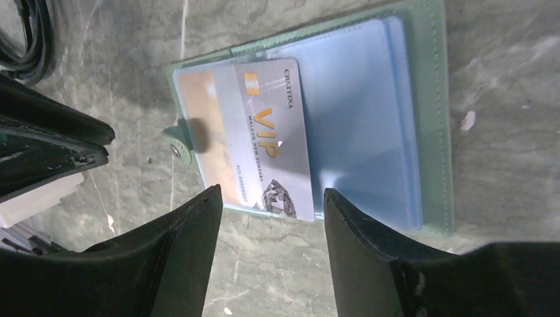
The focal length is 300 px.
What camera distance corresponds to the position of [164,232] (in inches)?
3.39

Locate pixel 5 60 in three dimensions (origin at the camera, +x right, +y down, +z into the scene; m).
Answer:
(-0.268, -0.096, 0.288)

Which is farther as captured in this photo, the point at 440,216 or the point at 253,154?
the point at 253,154

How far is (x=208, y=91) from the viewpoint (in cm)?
16.9

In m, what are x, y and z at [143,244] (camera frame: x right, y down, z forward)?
(-0.035, 0.022, 0.076)

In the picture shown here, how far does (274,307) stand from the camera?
24.0 cm

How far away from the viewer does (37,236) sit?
56.3 cm

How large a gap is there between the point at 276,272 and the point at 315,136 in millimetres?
122

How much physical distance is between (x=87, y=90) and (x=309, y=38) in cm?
22.0

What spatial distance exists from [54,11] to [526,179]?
326mm

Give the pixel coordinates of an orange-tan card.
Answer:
(200, 123)

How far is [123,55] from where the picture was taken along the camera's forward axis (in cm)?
21.2

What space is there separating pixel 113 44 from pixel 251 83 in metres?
0.130

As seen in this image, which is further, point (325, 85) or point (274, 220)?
point (274, 220)

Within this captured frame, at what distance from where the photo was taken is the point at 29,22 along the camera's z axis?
253 mm

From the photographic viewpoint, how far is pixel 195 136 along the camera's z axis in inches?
7.59

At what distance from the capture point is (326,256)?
0.611 feet

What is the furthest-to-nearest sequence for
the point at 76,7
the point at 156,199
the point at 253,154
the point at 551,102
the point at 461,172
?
the point at 156,199 > the point at 76,7 > the point at 253,154 > the point at 461,172 > the point at 551,102
